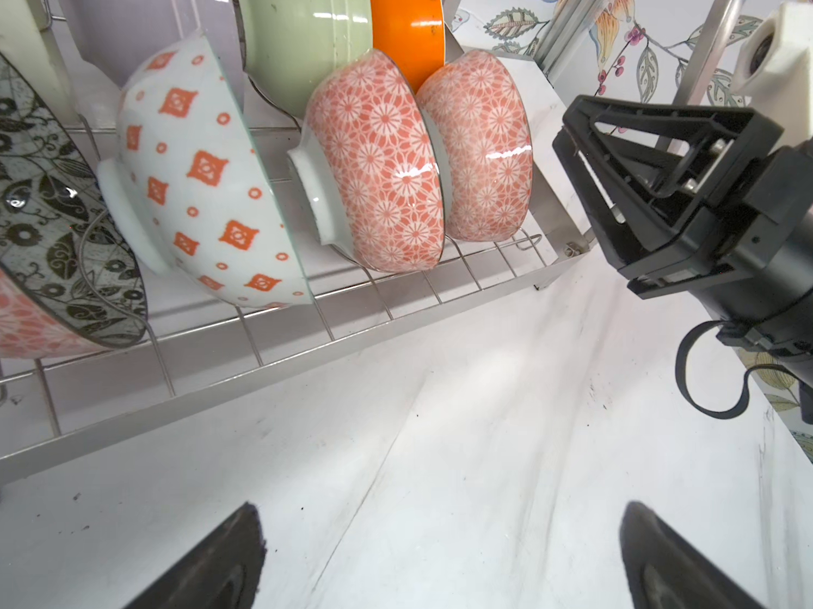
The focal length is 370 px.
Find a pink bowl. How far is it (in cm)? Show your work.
Position in the image: (468, 96)
Edges: (447, 154), (530, 136)
Apparent size = √((530 − 447)² + (154 − 136)²) = 85 px
Physical size ≈ 4.5 cm
Distance from the camera = focal length × physical size ÷ apparent size = 370 × 4.5 ÷ 85 = 19.6 cm
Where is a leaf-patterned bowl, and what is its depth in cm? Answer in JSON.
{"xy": [11, 302], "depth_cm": 10.3}
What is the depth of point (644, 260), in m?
0.188
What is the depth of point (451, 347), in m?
0.289
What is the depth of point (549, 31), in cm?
59.9
